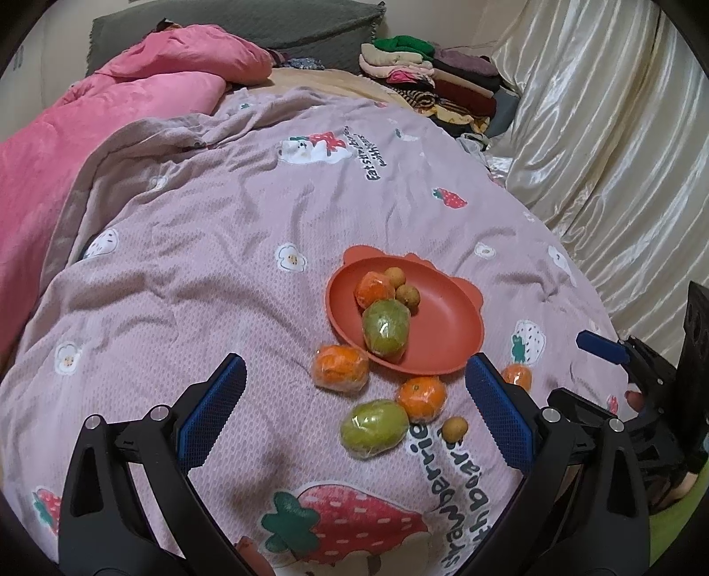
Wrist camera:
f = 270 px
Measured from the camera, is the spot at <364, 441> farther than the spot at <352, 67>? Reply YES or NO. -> NO
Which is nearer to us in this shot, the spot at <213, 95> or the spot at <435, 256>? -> the spot at <435, 256>
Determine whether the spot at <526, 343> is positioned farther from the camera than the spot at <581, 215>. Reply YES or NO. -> NO
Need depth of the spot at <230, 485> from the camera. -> 13.1 centimetres
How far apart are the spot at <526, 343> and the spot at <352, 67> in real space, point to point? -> 200.4 centimetres
